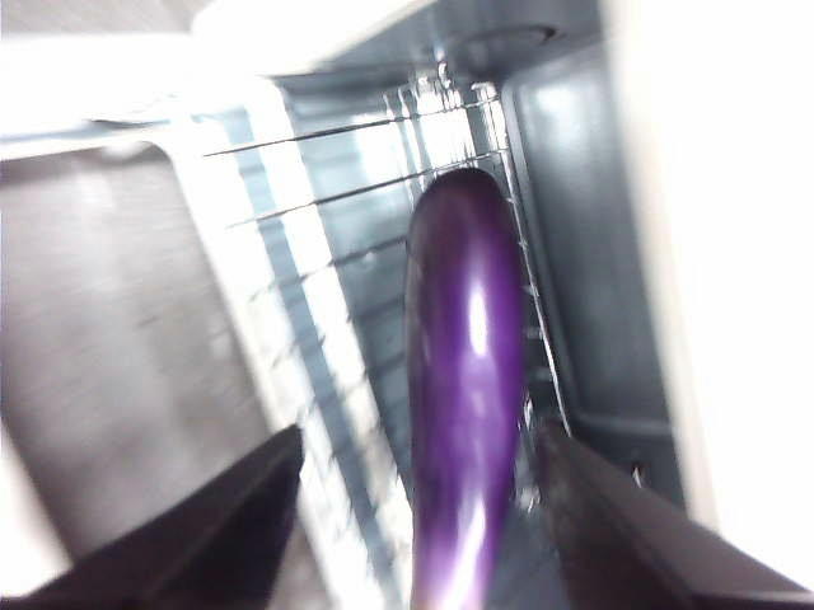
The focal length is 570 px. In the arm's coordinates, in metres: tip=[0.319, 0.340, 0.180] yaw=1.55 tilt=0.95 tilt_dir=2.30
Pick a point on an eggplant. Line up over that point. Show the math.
Eggplant: at (464, 278)
Spot straight below the gripper: (131, 430)
Error right in the image ≈ 0.049 m
Error up in the image ≈ 0.050 m
Image right, in the arm's axes = (cos(yaw), sin(yaw)) = (cos(1.55), sin(1.55)) = (0.021, 1.000)
Image up, in the arm's axes = (-sin(yaw), cos(yaw)) = (-1.000, 0.021)
Move = error right · image right + error up · image up = 0.049 · (0.021, 1.000) + 0.050 · (-1.000, 0.021) = (-0.049, 0.050) m
New position = tip + move = (0.319, 0.340) + (-0.049, 0.050) = (0.270, 0.390) m
Distance to move = √((-0.049)² + 0.050²) = 0.070 m
Lined up to begin with (within 0.02 m)? 0.070 ≥ 0.02, so no
